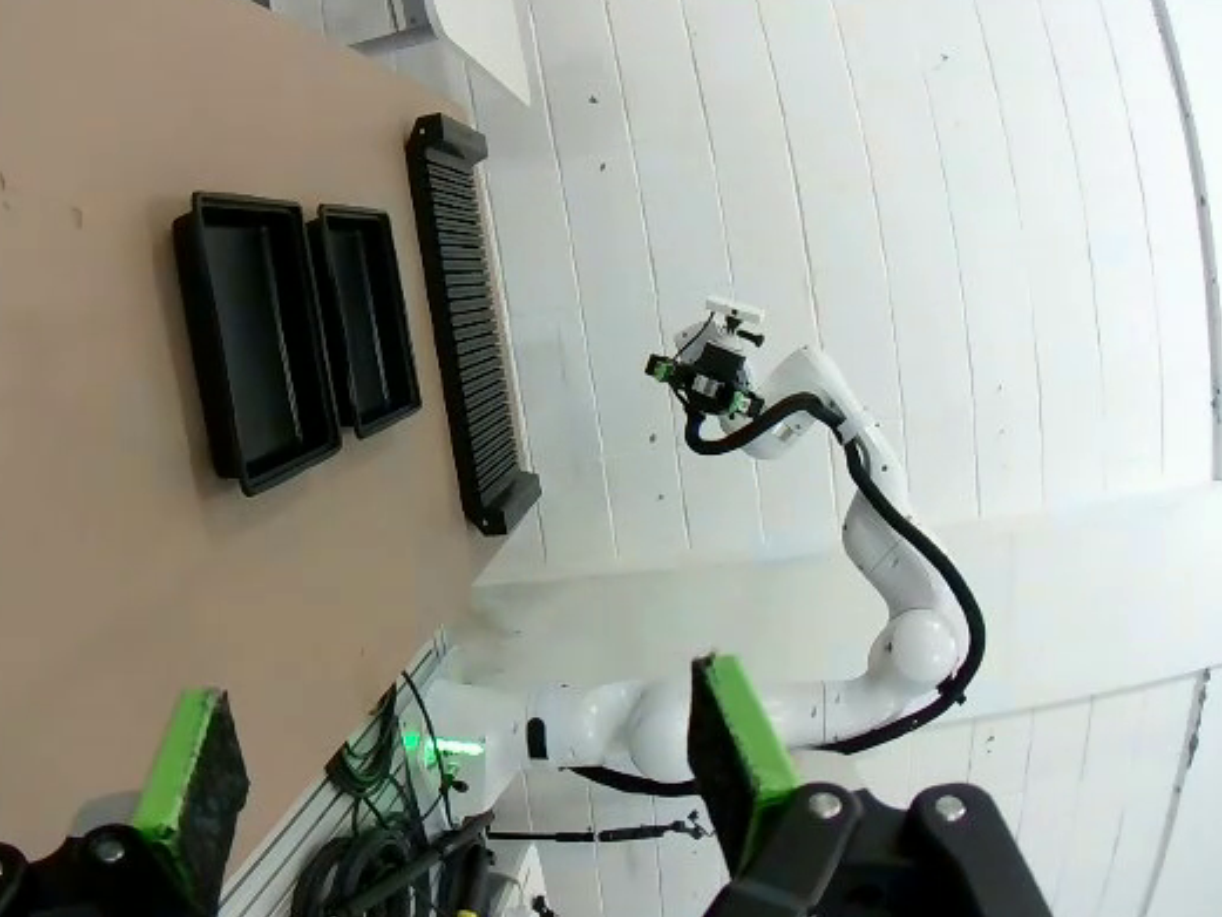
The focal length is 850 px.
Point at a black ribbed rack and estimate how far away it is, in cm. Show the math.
Position in the image: (498, 488)
Endpoints: (440, 116), (506, 533)
Span in the image = √((506 − 440)² + (533 − 116)²) = 422 px
Physical span ≈ 47.6 cm
Depth = focal length × physical span ÷ span in the image = 850 × 47.6 ÷ 422 = 95.9 cm
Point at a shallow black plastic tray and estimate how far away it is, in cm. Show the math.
Position in the image: (242, 247)
Endpoints: (232, 196), (281, 478)
Span in the image = √((281 − 232)² + (478 − 196)²) = 286 px
Physical span ≈ 18.9 cm
Depth = focal length × physical span ÷ span in the image = 850 × 18.9 ÷ 286 = 56.2 cm
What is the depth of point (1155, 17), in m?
1.542
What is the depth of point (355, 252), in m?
0.738
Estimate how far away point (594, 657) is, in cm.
216.9
